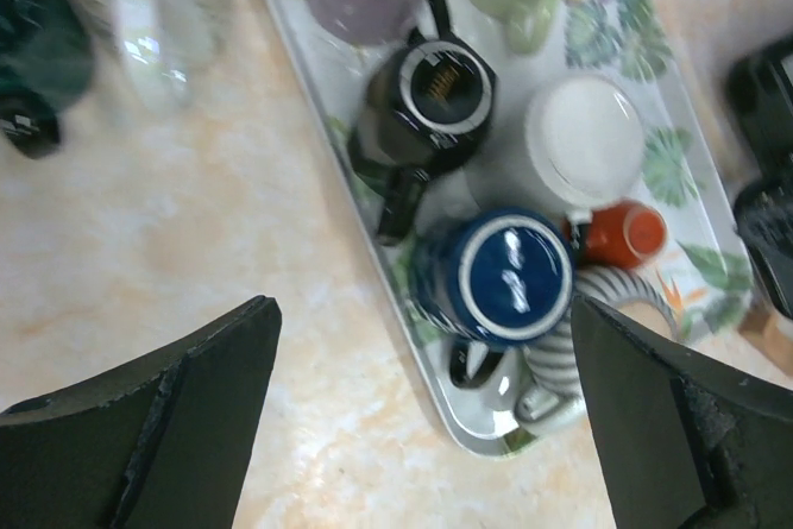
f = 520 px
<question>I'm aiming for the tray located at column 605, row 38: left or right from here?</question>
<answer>It's right for the tray located at column 605, row 38.</answer>
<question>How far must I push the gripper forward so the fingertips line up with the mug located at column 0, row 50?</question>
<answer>Approximately 16 centimetres.</answer>
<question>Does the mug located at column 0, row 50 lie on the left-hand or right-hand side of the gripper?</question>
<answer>Left.</answer>
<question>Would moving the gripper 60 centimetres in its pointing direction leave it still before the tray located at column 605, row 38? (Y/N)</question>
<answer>N</answer>
